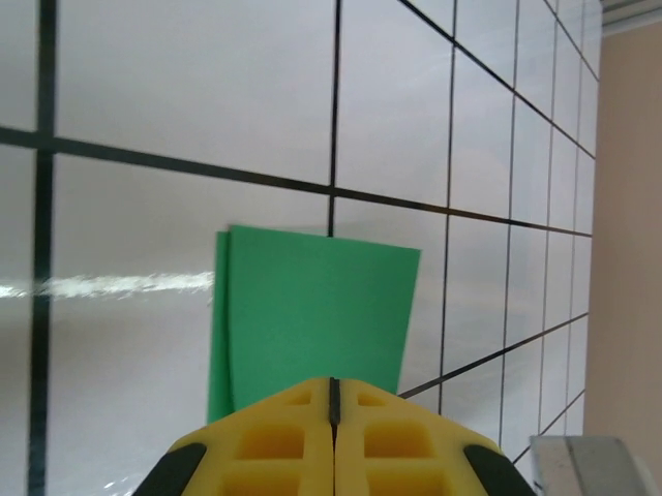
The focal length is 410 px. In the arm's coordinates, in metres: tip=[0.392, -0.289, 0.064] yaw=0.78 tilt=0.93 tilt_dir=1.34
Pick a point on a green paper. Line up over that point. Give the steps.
Green paper: pixel (318, 307)
Spot straight below the gripper: (207, 355)
Offset right in the picture ≈ 0.048 m
Offset up in the picture ≈ 0.010 m
Picture right, in the arm's axes = (cos(yaw), sin(yaw)) = (cos(0.78), sin(0.78)) = (0.711, 0.703)
Picture up, in the arm's axes = (-sin(yaw), cos(yaw)) = (-0.703, 0.711)
Move = offset right * picture right + offset up * picture up = 0.048 * (0.711, 0.703) + 0.010 * (-0.703, 0.711) = (0.027, 0.041) m
New position = tip + move = (0.392, -0.289) + (0.027, 0.041) = (0.419, -0.248) m
Distance to move = sqrt(0.027^2 + 0.041^2) = 0.049 m
Already lined up (within 0.02 m)? 0.049 >= 0.02, so no
